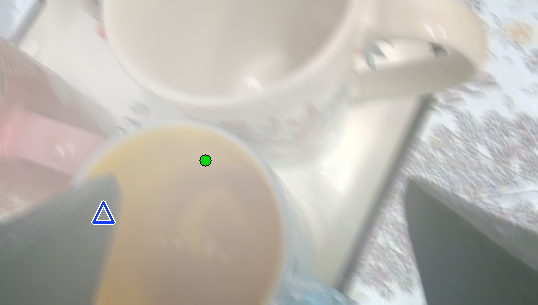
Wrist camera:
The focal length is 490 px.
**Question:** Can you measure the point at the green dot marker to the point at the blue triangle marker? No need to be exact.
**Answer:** Best guess: 9 centimeters.

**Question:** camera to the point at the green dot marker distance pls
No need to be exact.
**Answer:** Close to 23 centimeters.

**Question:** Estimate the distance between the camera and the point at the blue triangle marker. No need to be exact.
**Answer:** The camera is 14 centimeters from the point at the blue triangle marker.

